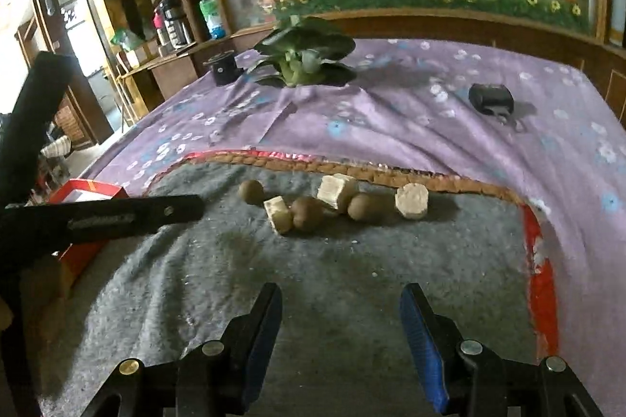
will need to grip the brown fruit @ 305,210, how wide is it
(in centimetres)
2.2 centimetres
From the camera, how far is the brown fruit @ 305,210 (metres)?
0.210 metres
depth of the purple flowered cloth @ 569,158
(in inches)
9.2 inches
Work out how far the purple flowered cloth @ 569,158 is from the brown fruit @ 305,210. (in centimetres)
27.0 centimetres
